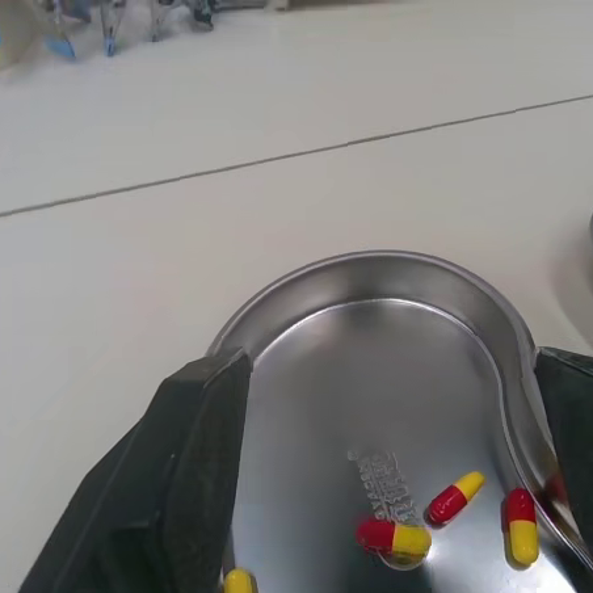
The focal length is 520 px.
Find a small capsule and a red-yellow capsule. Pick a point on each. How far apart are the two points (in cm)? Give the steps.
Small capsule: pixel (454, 499), depth ≈ 15.0 cm
Red-yellow capsule: pixel (383, 537), depth ≈ 14.7 cm
Difference in the image plane ≈ 2.3 cm
Depth difference = 15.0 - 14.7 = 0.3 cm
Distance = √(difference in the image plane² + depth difference²) = √(2.3² + 0.3²) = 2.3 cm
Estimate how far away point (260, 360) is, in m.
0.191
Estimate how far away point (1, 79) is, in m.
0.406
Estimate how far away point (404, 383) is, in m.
0.181
